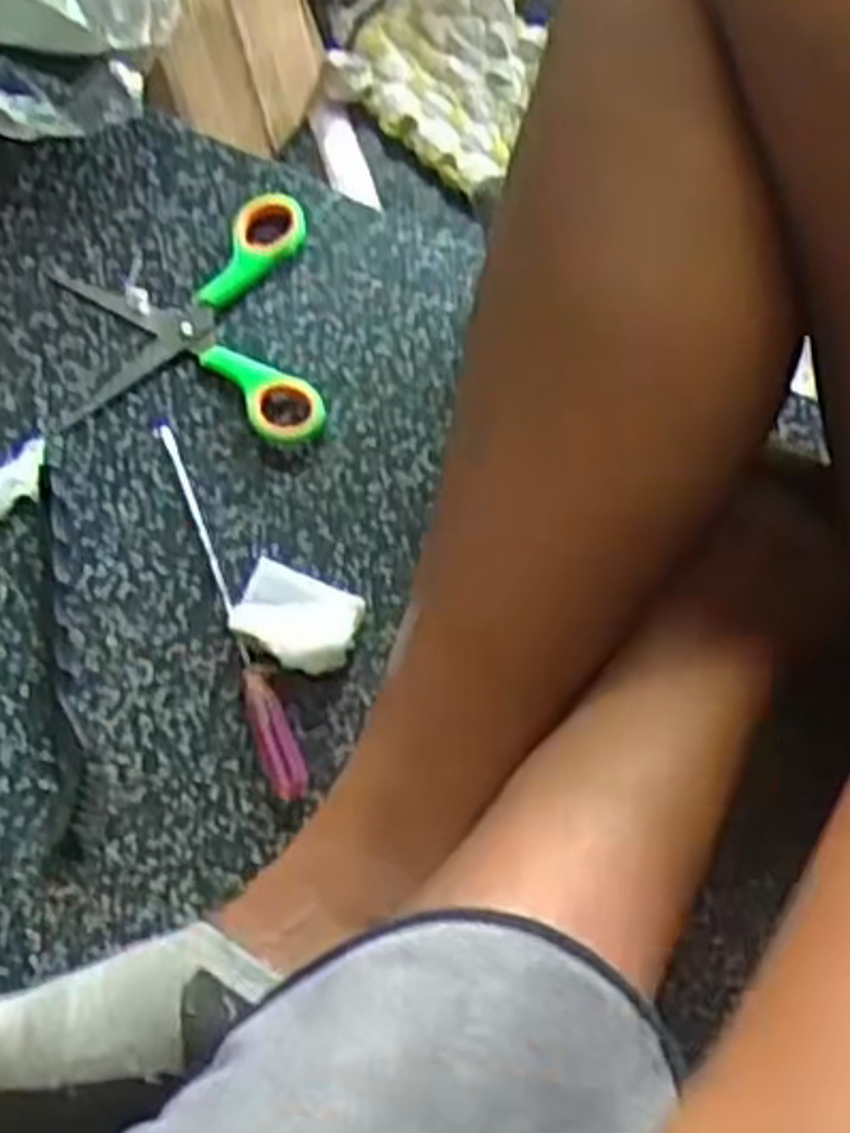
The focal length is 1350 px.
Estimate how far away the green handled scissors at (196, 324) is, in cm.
61.9
